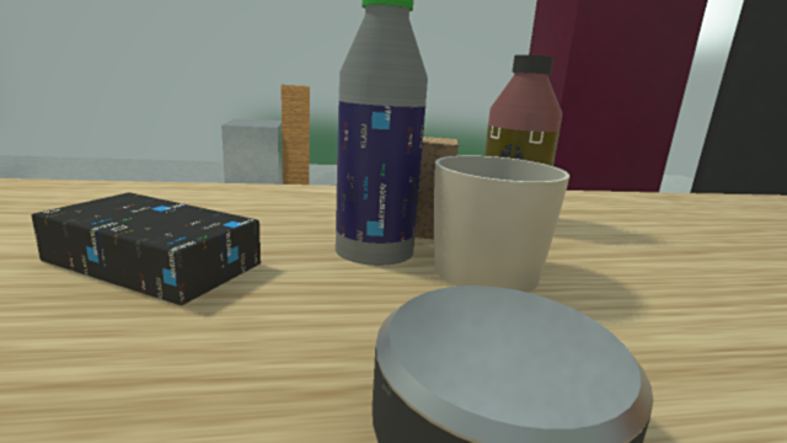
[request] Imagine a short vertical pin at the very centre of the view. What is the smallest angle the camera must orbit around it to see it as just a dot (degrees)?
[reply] about 72°
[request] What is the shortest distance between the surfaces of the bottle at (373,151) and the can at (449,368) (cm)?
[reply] about 9.6 centimetres
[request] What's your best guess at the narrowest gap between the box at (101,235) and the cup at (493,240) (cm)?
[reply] about 10.4 centimetres
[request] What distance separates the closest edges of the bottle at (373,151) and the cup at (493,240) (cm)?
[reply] about 1.1 centimetres
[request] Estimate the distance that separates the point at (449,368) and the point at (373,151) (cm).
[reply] about 15.6 centimetres
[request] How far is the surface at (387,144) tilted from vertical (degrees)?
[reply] about 0°
